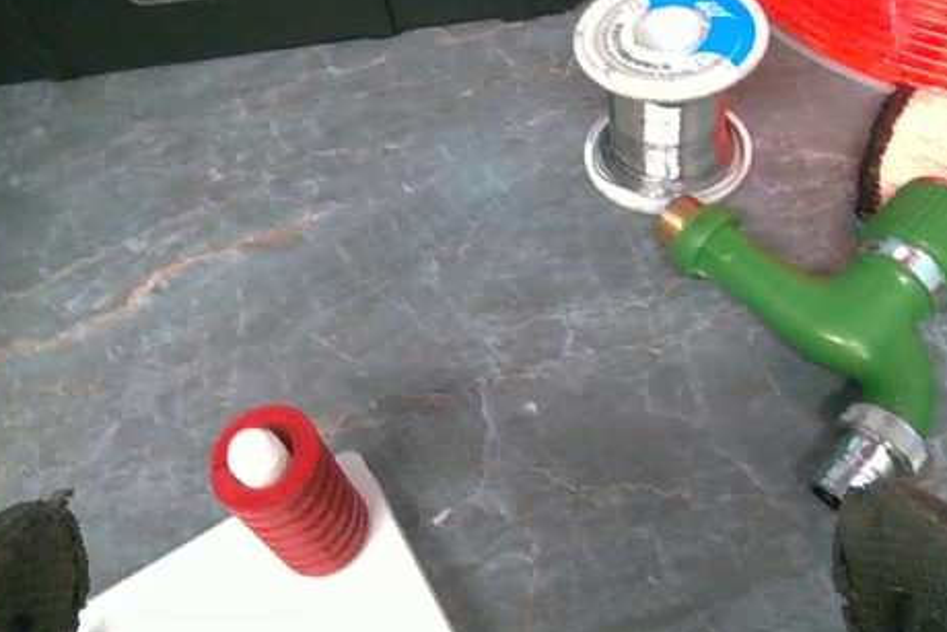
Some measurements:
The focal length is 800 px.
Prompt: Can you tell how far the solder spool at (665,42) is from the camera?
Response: It's roughly 0.271 m from the lens.

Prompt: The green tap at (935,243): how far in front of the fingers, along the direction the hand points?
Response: 0.146 m from the fingertips.

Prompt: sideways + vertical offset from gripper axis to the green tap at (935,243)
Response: It's 0.148 m right and 0.030 m down in the gripper's frame.

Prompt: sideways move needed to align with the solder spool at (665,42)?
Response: Roughly 0.076 m right.

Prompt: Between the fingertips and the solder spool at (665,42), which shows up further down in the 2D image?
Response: The fingertips are further down in the 2D image.

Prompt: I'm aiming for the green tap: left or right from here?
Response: I'm going with right.

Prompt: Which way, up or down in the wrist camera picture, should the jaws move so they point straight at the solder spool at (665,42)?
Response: The answer is up.

